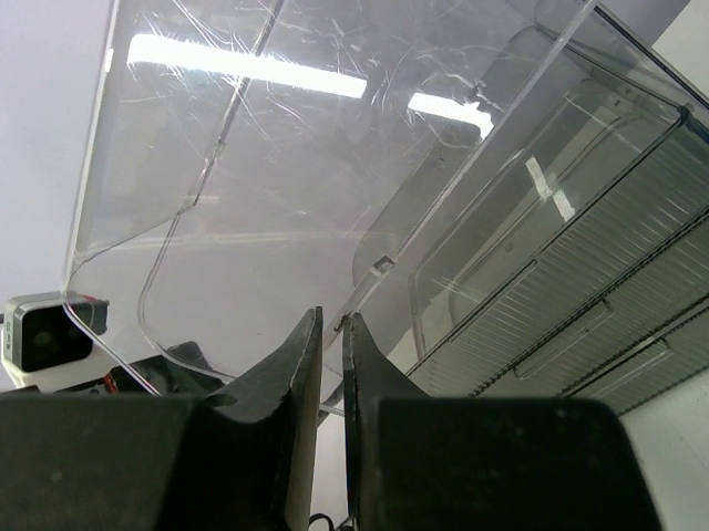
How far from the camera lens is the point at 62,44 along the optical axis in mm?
437

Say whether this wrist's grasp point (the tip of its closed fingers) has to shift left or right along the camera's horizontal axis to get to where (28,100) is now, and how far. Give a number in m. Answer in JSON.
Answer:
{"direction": "left", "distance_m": 0.334}

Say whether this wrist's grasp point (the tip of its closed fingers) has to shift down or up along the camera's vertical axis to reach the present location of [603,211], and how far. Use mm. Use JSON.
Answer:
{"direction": "up", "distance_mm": 45}

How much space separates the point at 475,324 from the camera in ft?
0.806

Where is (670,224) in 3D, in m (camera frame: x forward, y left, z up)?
(0.201, -0.148, 0.023)

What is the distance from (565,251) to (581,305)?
3.7cm

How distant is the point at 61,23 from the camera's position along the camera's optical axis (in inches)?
16.89

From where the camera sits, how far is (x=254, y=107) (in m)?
0.217

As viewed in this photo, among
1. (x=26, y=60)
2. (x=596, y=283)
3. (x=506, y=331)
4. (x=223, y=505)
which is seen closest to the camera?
(x=223, y=505)

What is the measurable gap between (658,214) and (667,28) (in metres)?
0.324

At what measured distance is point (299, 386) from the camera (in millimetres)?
92

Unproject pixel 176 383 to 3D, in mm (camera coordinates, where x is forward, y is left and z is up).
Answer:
(286, 118, -74)

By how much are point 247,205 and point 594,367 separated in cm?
22.7

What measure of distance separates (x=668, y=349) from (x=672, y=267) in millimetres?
64

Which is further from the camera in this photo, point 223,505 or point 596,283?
point 596,283

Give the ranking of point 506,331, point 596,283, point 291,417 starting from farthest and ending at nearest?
point 506,331
point 596,283
point 291,417

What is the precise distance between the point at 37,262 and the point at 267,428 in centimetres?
59.9

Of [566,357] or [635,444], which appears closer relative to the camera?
[635,444]

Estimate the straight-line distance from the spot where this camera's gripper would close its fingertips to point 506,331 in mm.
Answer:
135

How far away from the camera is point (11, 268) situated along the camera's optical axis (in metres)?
0.522

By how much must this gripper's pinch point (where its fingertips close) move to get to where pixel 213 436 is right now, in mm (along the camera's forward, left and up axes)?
(-105, 8, 0)

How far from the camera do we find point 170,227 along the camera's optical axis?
0.757 ft

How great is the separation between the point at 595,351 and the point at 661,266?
0.216 feet

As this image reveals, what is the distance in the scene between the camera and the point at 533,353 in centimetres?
25.5

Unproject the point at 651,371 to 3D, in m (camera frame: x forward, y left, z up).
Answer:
(0.263, -0.182, -0.061)

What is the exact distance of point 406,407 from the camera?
0.035m
